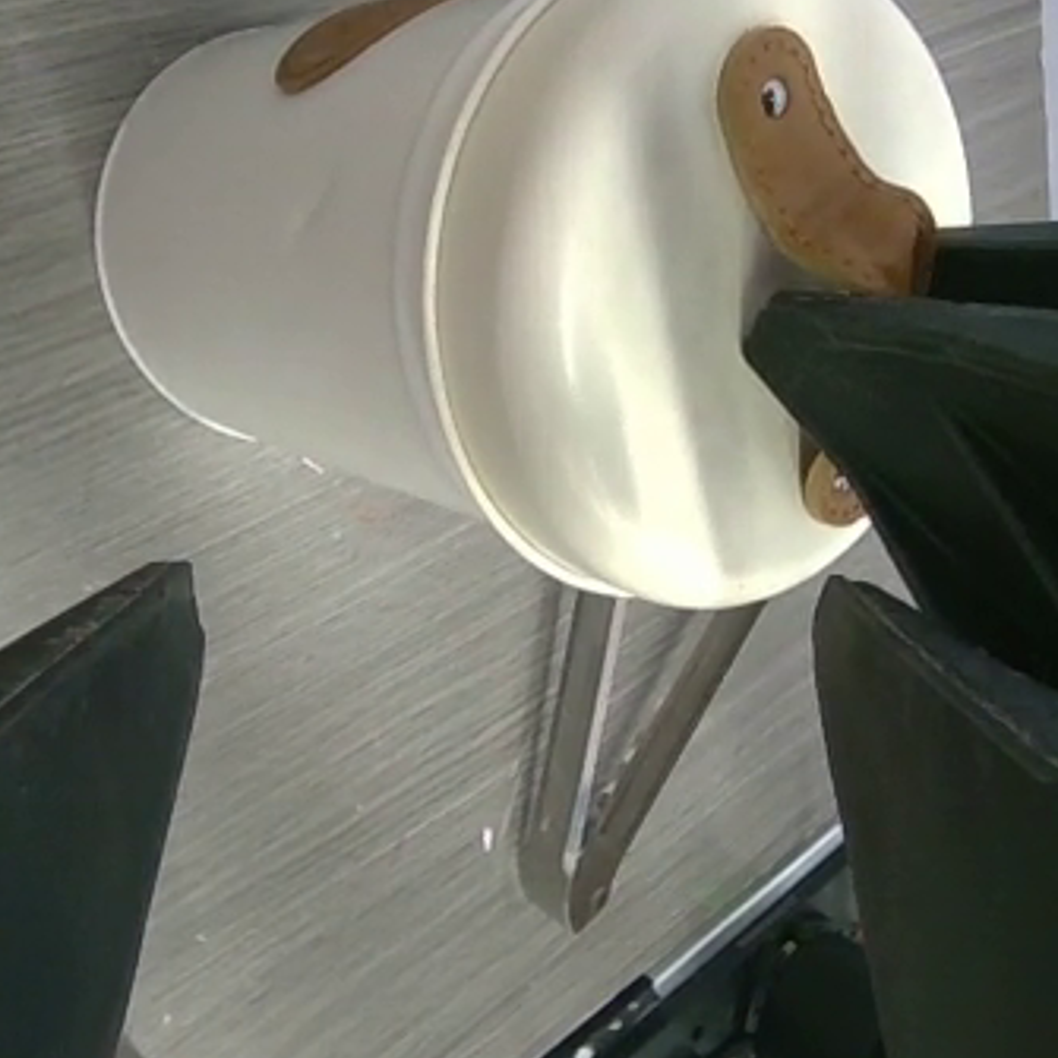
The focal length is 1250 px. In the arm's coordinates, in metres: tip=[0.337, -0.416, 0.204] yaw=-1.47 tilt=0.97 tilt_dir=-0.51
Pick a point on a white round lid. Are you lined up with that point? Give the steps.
White round lid: at (601, 257)
Spot straight below the gripper: (12, 438)
Error right in the image ≈ 0.027 m
Error up in the image ≈ 0.040 m
Image right, in the arm's axes = (cos(yaw), sin(yaw)) = (cos(-1.47), sin(-1.47)) = (0.101, -0.995)
Image up, in the arm's axes = (-sin(yaw), cos(yaw)) = (0.995, 0.101)
Move = error right × image right + error up × image up = 0.027 × (0.101, -0.995) + 0.040 × (0.995, 0.101) = (0.043, -0.023) m
Goal = tip + move = (0.337, -0.416) + (0.043, -0.023) = (0.380, -0.439) m
Length of the move = √(0.043² + (-0.023)²) = 0.049 m
Lined up (within 0.02 m)? 0.049 ≥ 0.02, so no
